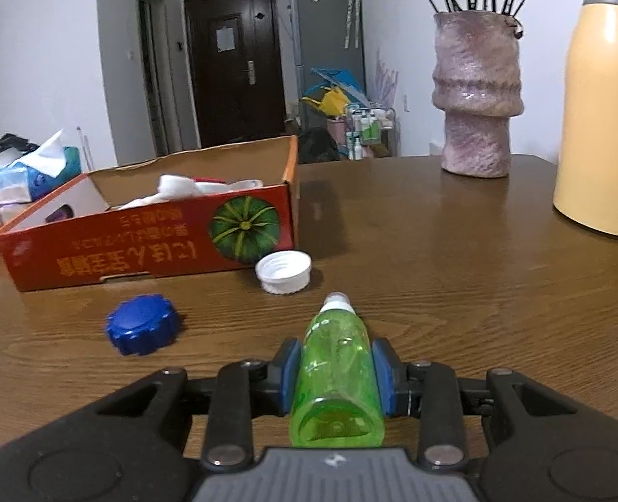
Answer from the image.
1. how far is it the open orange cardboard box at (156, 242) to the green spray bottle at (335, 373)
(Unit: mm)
I get 237 millimetres.
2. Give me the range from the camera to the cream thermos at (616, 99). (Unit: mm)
I'd estimate 242 millimetres.
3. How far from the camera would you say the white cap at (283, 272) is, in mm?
The camera is 273 millimetres from the white cap at (283, 272).
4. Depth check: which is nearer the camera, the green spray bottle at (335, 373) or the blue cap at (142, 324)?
It's the green spray bottle.
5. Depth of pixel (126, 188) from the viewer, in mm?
Pixel (126, 188) sits about 503 millimetres away.
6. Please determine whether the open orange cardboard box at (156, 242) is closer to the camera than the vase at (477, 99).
Yes.
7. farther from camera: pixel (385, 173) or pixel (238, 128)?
Pixel (238, 128), I'd say.
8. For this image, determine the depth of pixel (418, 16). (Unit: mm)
That's 1334 millimetres.
